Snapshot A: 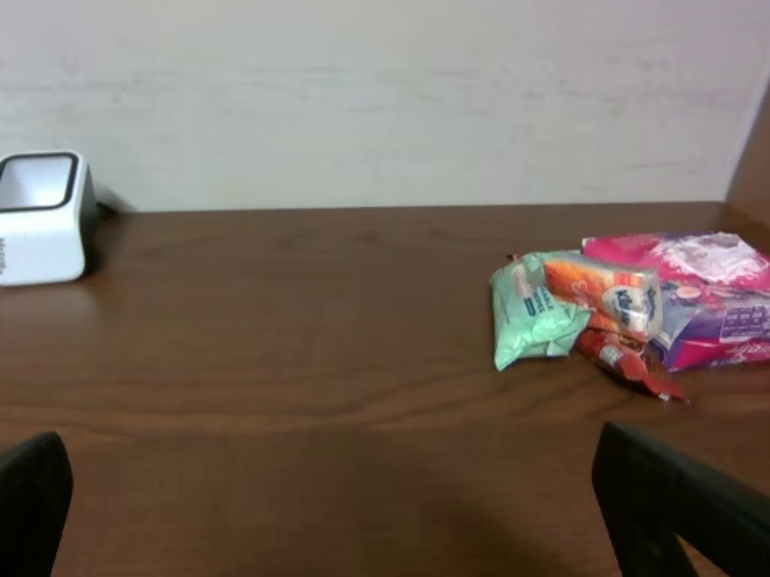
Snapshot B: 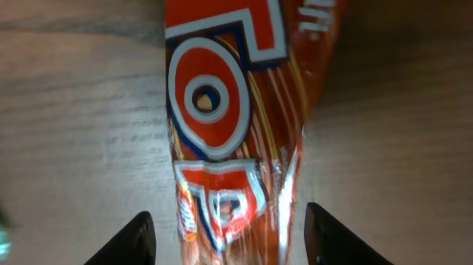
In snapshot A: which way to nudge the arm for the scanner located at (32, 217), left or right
Left
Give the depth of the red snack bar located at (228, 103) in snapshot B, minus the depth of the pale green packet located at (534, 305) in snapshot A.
-29.8 centimeters
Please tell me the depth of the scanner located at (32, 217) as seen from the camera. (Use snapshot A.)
43.1 centimeters
